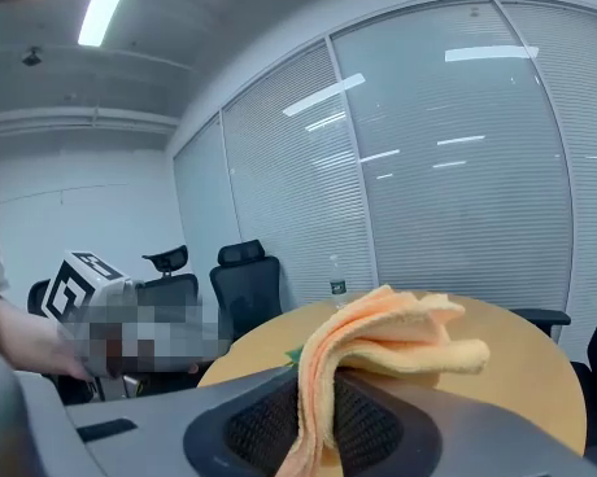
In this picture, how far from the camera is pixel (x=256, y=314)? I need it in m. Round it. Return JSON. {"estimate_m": 1.30}
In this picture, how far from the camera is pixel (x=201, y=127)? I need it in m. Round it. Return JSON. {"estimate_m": 1.89}
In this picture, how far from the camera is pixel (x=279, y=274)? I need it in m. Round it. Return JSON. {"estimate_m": 1.46}
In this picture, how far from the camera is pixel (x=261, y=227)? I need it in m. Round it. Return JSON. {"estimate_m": 1.51}
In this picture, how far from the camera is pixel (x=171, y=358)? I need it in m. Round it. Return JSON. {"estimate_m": 0.13}
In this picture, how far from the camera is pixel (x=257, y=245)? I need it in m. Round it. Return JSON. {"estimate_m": 1.46}
